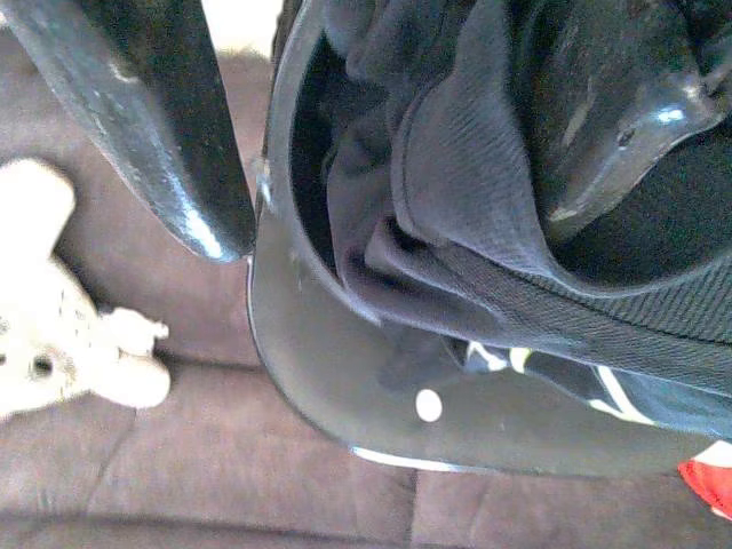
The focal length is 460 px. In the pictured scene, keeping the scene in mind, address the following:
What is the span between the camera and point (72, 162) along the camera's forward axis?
0.58m

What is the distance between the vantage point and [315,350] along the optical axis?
0.35 m

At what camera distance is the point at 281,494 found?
0.85 m

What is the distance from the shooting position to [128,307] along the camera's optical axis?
0.75 meters

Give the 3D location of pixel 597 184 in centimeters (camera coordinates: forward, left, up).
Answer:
(6.8, -3.5, 1.5)

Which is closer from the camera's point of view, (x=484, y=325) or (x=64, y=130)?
(x=484, y=325)

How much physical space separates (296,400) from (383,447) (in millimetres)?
77

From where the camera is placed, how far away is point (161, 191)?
0.07 meters

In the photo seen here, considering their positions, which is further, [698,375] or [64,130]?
[64,130]

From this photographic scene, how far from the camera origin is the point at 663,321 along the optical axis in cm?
9.3

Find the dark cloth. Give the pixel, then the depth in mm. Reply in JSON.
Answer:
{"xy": [480, 193], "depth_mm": 80}

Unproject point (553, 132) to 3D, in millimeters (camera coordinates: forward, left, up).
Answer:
(72, -30, 24)

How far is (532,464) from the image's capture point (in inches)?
13.48

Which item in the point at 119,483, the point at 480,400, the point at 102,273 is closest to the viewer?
the point at 480,400

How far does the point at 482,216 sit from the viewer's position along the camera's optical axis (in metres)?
0.08

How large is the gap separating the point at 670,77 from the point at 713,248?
0.116ft

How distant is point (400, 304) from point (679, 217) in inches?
2.80
